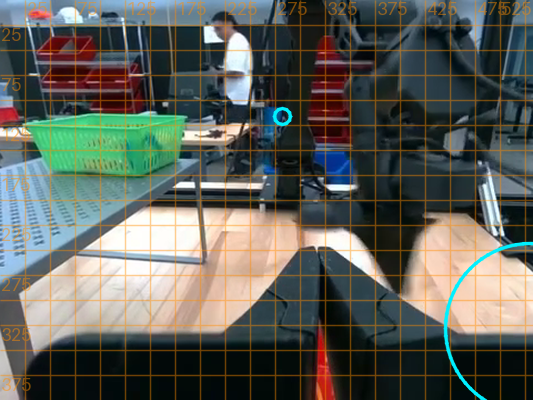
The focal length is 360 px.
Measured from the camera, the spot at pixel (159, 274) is 0.512 m away.
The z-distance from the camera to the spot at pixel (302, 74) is 0.593 m.
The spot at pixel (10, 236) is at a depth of 0.266 m.
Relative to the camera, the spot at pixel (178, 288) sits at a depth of 0.476 m.
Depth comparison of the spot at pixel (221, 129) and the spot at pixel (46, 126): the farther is the spot at pixel (221, 129).
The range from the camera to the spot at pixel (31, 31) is 4.050 m.
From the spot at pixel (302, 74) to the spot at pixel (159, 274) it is 0.386 m.
